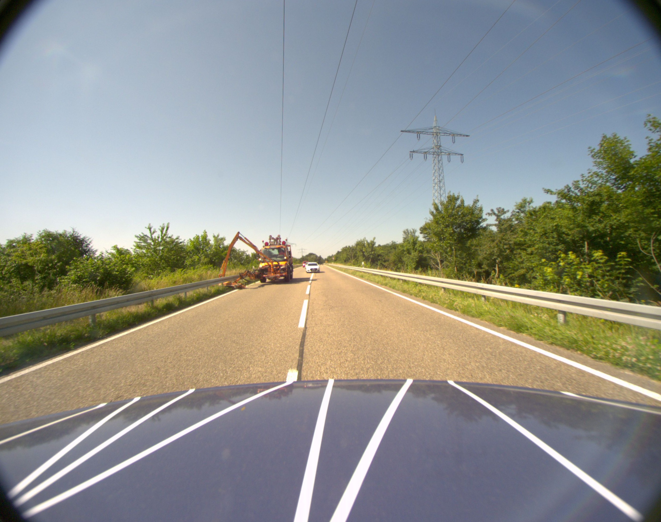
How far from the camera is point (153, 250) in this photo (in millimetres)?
19691

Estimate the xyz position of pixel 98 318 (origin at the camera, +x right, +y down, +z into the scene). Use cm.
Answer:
(-555, 131, 553)

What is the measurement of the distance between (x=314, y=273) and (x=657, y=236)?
26.6 meters

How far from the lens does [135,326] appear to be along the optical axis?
617cm

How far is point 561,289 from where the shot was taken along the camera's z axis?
697 cm

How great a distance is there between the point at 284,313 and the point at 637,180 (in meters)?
11.9

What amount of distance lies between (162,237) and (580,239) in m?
26.8

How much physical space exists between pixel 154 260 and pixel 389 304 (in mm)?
20747

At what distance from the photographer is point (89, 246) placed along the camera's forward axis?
29.7 meters

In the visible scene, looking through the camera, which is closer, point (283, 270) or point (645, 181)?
point (645, 181)

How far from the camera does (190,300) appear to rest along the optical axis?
9.30 metres

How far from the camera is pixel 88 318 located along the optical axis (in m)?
5.30

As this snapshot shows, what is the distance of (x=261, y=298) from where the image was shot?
10650 mm

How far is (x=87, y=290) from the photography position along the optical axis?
32.4ft

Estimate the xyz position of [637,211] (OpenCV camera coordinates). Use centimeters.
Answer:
(988, -170, 750)

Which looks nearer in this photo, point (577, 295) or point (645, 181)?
point (577, 295)

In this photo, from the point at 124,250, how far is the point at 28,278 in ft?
15.9

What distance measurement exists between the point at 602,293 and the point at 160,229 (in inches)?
1036

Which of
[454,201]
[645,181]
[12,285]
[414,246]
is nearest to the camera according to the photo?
[645,181]

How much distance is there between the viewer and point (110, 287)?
34.1ft

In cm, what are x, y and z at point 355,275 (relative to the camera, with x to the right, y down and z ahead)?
(231, 115, 2263)

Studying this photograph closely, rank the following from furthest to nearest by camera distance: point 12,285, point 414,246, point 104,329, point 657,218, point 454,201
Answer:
point 414,246 → point 454,201 → point 12,285 → point 657,218 → point 104,329
